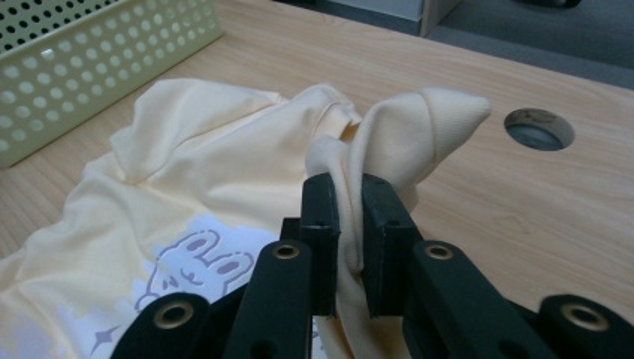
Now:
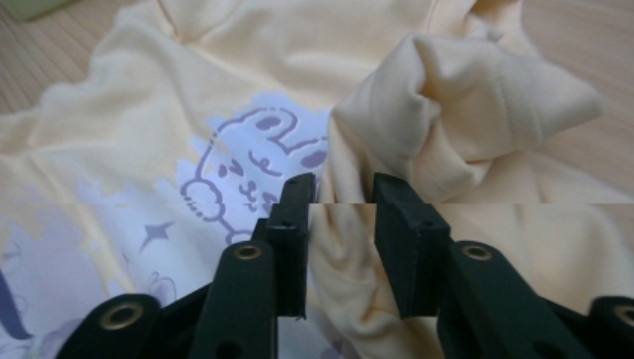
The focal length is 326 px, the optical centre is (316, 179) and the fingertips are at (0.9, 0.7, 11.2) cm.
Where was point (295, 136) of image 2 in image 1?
[216, 251]
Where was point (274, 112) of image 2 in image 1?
[202, 235]
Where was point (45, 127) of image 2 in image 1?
[29, 264]
